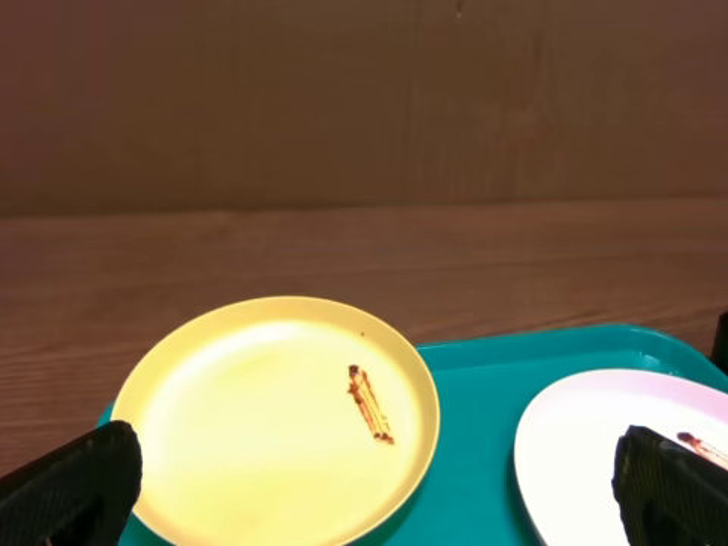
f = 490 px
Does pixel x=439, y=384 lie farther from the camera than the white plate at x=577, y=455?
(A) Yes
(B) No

(A) Yes

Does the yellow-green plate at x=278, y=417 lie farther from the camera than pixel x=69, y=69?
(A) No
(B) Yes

(A) No

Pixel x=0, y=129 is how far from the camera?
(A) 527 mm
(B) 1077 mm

(A) 527 mm

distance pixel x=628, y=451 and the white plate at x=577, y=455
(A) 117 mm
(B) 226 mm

(B) 226 mm

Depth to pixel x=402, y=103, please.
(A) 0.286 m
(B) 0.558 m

(B) 0.558 m

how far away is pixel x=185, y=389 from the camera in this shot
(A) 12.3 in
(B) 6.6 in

(A) 12.3 in

